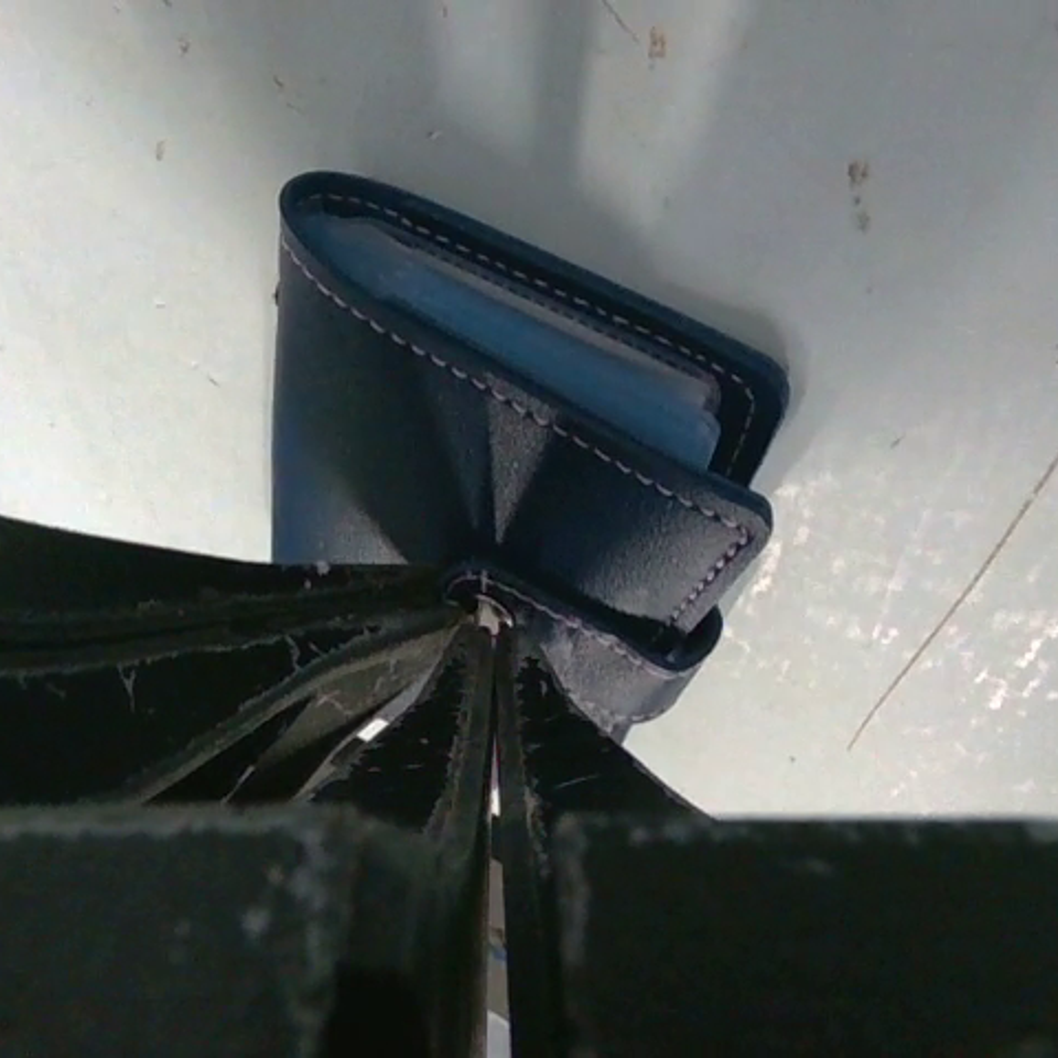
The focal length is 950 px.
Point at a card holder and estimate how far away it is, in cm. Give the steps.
Location: (527, 424)
Edges: (278, 339), (742, 571)
Apparent size = sqrt((742 - 278)^2 + (571 - 339)^2) = 519 px
Physical size ≈ 7.5 cm
Distance = focal length * physical size / apparent size = 950 * 7.5 / 519 = 13.7 cm
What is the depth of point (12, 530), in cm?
10.1
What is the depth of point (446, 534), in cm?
14.7
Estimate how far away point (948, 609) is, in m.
0.13
